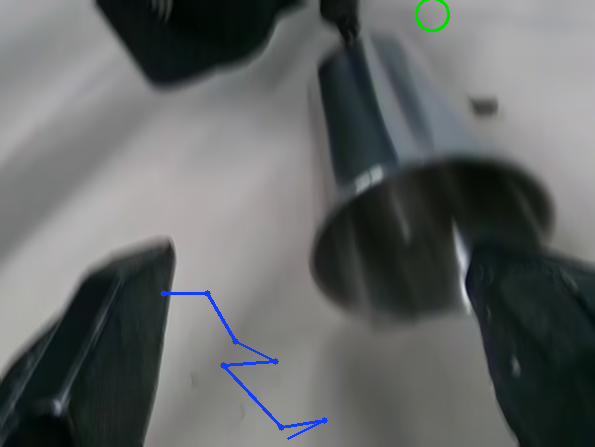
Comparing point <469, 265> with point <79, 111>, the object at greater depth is point <79, 111>.
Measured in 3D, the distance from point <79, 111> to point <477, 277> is 27.0 cm.
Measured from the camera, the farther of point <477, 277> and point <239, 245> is point <239, 245>.
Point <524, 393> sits 7.6 cm from the camera.
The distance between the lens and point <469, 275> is 9.7 cm.
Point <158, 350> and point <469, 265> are 6.3 cm apart.
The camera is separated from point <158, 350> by 8.8 cm.
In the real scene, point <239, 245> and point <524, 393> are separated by 12.0 cm, point to point.
